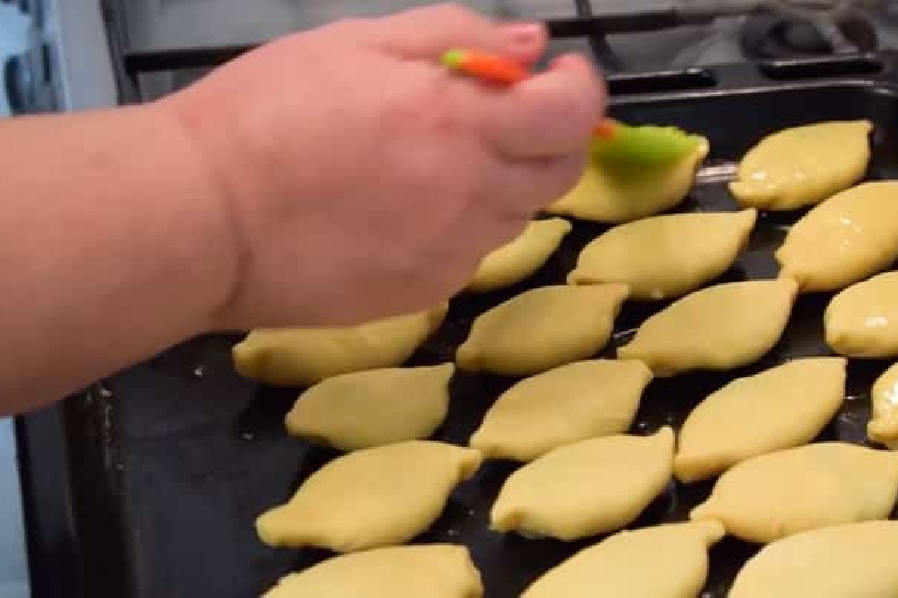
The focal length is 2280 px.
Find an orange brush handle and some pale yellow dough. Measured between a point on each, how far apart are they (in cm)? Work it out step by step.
Orange brush handle: at (504, 76), depth ≈ 73.4 cm
Pale yellow dough: at (369, 496), depth ≈ 78.7 cm
Offset in the image plane ≈ 14.8 cm
Depth offset = 78.7 - 73.4 = 5.3 cm
Total distance = sqrt(offset in the image plane^2 + depth offset^2) = sqrt(14.8^2 + 5.3^2) = 15.7 cm
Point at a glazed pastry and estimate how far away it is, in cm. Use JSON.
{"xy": [817, 485], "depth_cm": 79.1}
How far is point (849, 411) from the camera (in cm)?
84.3
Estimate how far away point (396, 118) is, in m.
0.730
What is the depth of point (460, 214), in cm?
75.2
